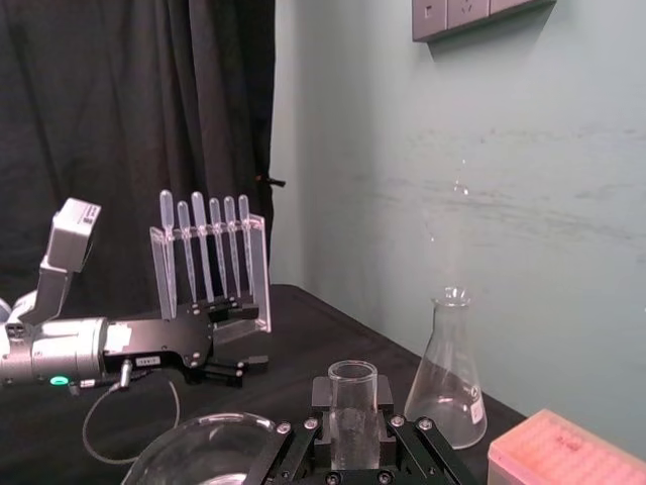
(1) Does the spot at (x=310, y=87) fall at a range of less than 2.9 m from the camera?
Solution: Yes
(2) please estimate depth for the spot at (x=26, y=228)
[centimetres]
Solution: 101.2 cm
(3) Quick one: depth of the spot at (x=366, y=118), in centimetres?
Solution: 99.0 cm
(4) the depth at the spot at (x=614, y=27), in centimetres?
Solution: 53.2 cm
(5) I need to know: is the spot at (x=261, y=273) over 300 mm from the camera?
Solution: Yes
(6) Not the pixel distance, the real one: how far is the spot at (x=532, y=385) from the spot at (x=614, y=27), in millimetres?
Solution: 584 mm
